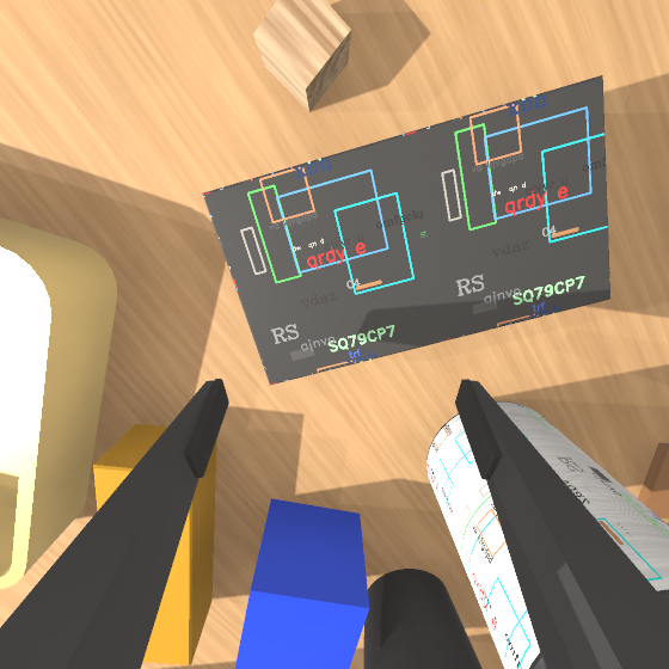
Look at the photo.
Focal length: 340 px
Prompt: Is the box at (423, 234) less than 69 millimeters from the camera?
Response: No.

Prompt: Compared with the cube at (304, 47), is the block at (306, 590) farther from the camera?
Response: Yes.

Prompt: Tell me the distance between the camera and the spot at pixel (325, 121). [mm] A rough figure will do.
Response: 148

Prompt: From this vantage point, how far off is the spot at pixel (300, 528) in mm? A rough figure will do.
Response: 189

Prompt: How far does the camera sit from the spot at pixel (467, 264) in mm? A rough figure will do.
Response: 128

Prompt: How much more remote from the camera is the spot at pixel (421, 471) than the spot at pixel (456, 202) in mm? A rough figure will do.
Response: 79

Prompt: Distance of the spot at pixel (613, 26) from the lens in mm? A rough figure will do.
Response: 140

